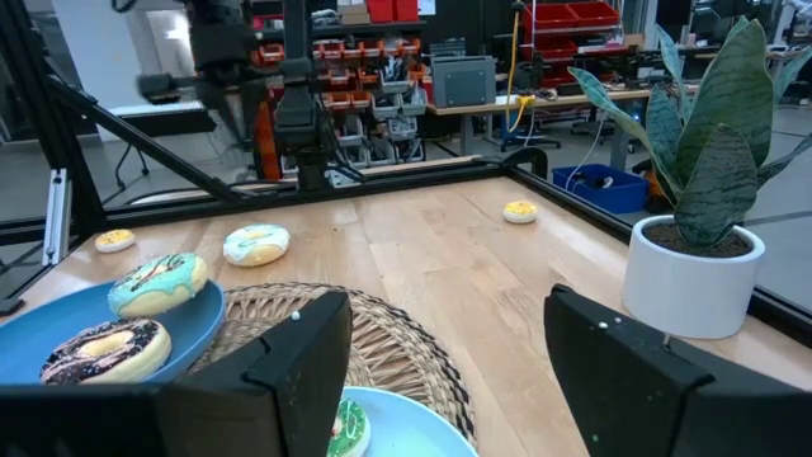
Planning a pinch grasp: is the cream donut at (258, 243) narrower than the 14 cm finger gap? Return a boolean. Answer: true
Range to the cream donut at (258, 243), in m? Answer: 0.52 m
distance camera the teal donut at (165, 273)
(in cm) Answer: 36 cm
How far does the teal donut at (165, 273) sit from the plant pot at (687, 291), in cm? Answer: 44 cm
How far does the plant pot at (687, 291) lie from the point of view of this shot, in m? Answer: 0.33 m
